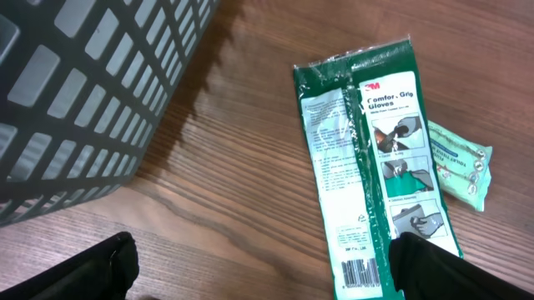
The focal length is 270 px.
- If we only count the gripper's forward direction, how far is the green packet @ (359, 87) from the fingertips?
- around 0.244 m
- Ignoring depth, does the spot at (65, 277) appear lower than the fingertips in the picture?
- yes
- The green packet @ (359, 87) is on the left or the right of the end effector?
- right
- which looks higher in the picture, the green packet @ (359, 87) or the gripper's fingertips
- the green packet @ (359, 87)
